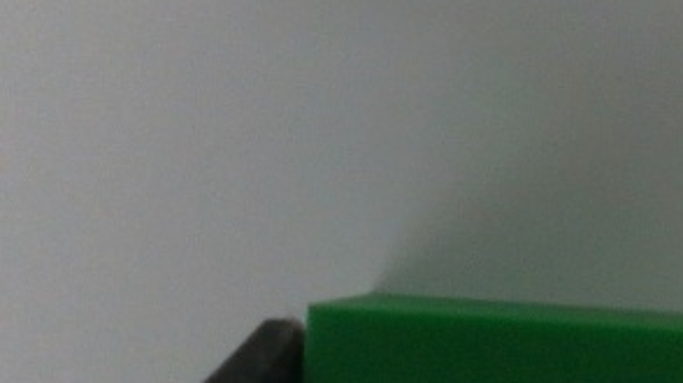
- camera range to pixel [533, 82] (mm): 158
- pixel [238, 335] z distance from camera (mm): 162
- pixel [570, 133] depth value (mm): 157
- pixel [621, 261] depth from viewpoint (mm): 156
- depth reading for pixel [640, 77] (mm): 156
